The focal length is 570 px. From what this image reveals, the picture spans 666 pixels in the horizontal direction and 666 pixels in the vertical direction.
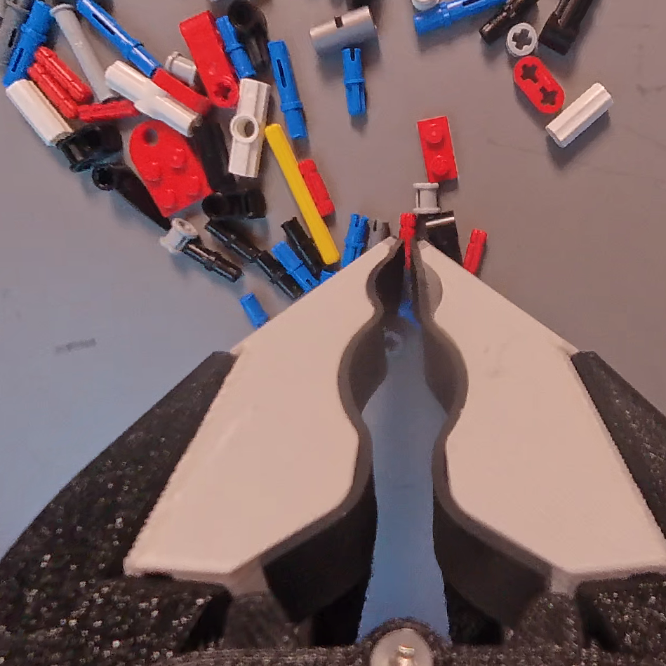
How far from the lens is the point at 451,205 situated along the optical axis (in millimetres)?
151

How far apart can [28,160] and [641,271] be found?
17.4 centimetres

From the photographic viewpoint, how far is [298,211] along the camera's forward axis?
159 mm

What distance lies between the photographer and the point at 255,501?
75 millimetres

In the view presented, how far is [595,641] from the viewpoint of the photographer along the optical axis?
5.8cm

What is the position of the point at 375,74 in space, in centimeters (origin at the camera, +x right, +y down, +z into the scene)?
(1.3, -6.8, 14.5)

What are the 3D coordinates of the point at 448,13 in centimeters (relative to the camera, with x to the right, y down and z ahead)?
(2.9, -7.9, 13.2)

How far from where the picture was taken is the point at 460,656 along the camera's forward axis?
5.3 cm

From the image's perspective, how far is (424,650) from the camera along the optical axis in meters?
0.054

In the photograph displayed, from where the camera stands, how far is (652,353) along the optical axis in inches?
5.92

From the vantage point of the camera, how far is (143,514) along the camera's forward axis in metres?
0.076

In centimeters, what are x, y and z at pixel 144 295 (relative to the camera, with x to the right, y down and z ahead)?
(-5.3, -1.2, 17.7)

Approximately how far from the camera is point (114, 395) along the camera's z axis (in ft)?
0.619
